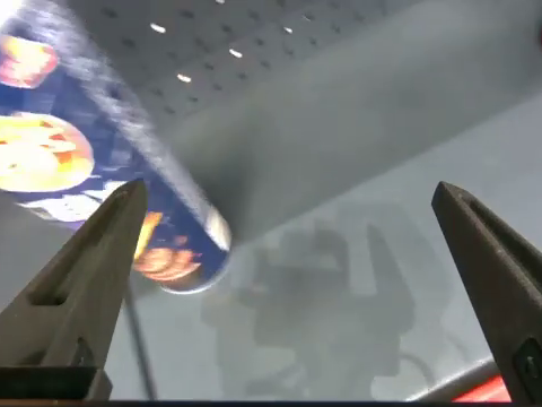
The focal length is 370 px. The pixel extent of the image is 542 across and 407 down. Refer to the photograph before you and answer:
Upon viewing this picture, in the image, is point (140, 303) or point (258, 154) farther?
point (258, 154)

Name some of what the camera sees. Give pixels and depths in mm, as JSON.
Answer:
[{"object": "blue chip can", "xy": [41, 158], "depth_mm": 142}]

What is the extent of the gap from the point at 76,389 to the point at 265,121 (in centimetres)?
29.4

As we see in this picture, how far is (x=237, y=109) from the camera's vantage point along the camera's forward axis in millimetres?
349

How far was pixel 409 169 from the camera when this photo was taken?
27.9 cm

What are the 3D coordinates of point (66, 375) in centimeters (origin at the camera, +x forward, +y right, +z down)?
(6.1, -3.5, 2.9)

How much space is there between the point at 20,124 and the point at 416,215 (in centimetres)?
23.3

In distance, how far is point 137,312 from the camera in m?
0.267

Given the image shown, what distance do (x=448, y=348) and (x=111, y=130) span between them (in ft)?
0.696

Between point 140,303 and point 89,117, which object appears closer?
point 89,117

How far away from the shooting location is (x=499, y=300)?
0.303 ft

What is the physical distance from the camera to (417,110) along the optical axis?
1.003ft

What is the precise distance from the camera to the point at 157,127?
0.344 meters

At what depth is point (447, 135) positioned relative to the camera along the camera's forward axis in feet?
0.943

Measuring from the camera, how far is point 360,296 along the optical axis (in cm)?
23.9

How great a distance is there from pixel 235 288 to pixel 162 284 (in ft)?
0.166

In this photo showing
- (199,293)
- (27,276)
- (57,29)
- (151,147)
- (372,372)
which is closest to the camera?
(57,29)

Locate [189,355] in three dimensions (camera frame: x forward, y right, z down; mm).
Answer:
(243, -54, 101)
